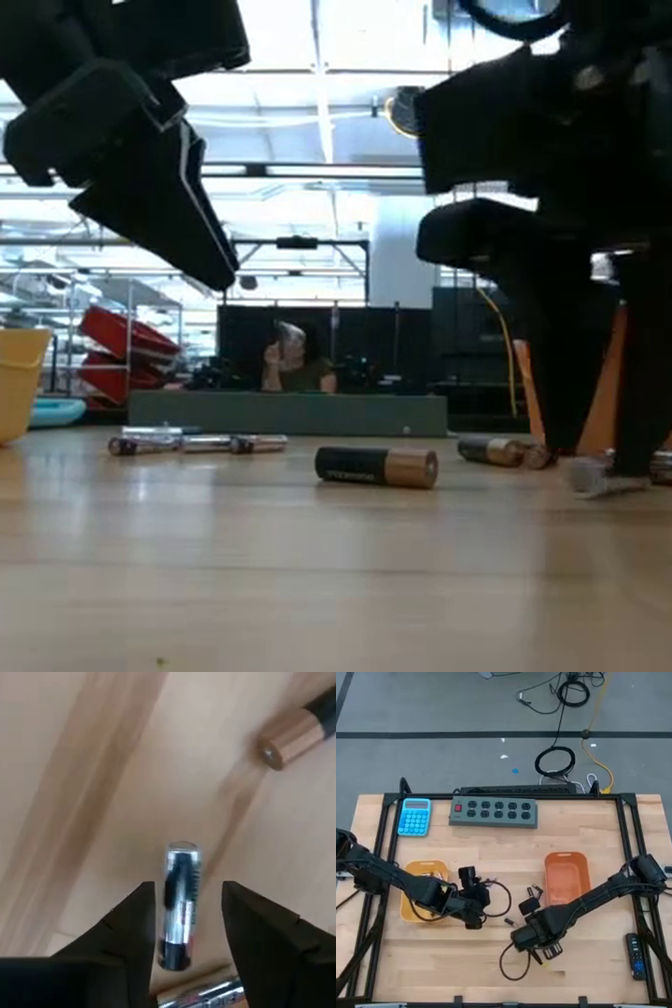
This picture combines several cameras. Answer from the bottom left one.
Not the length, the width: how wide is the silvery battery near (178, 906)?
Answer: The true width of the silvery battery near (178, 906) is 1.1 cm.
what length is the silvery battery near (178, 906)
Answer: End to end, the silvery battery near (178, 906) spans about 4.9 cm.
